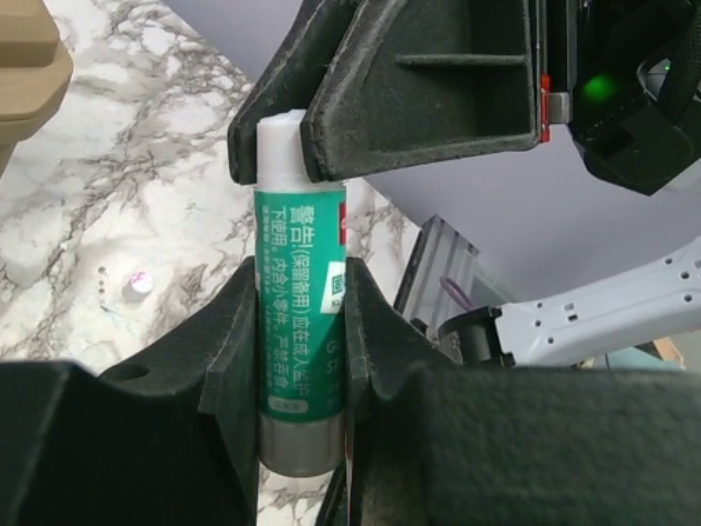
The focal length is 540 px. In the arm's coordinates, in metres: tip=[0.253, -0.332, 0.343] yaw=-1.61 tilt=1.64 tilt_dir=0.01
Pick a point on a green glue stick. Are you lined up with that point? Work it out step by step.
Green glue stick: at (301, 214)
Going straight down, the gripper lands at: (307, 269)
Offset right in the image ≈ -0.022 m
Offset up in the image ≈ -0.017 m, after correcting for the viewing angle (in raw pixels, the point is above the landing spot)
Image right, in the arm's axes = (cos(yaw), sin(yaw)) = (cos(-1.61), sin(-1.61)) = (-0.039, -0.999)
Image up, in the arm's axes = (-sin(yaw), cos(yaw)) = (0.999, -0.039)
Move = offset right × image right + offset up × image up = -0.022 × (-0.039, -0.999) + (-0.017) × (0.999, -0.039) = (-0.016, 0.023) m
New position = tip + move = (0.253, -0.332) + (-0.016, 0.023) = (0.237, -0.309) m
Length of the move = √((-0.016)² + 0.023²) = 0.028 m
Lined up (within 0.02 m)? 0.028 ≥ 0.02, so no
